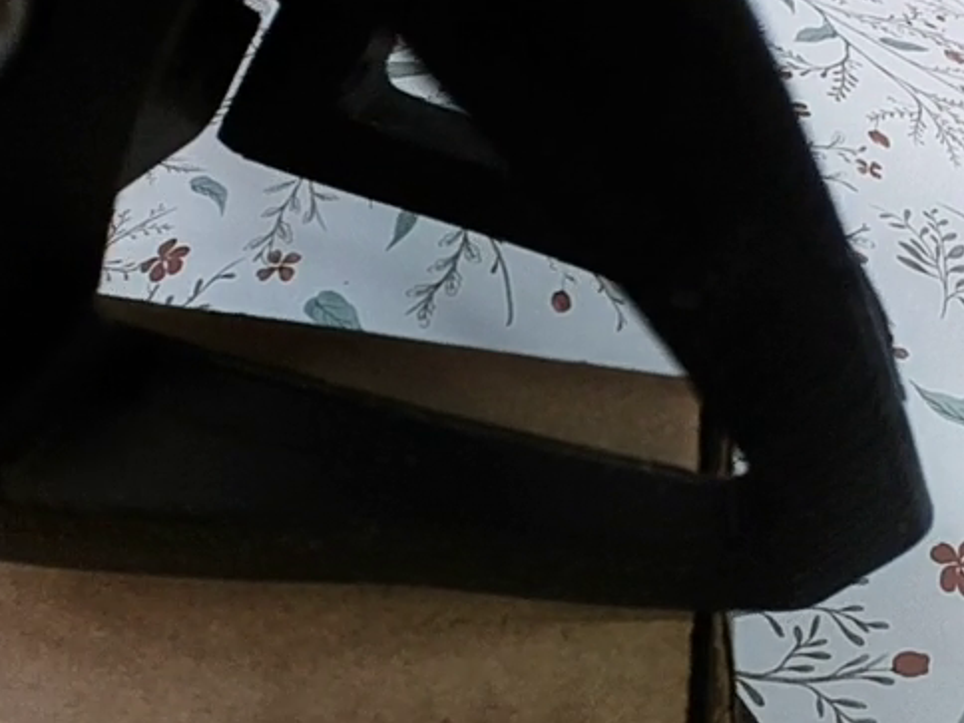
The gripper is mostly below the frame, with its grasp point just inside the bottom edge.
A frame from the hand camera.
Laterally, the cardboard near (106, 702) lies away from the gripper tips by 49 millimetres to the left.
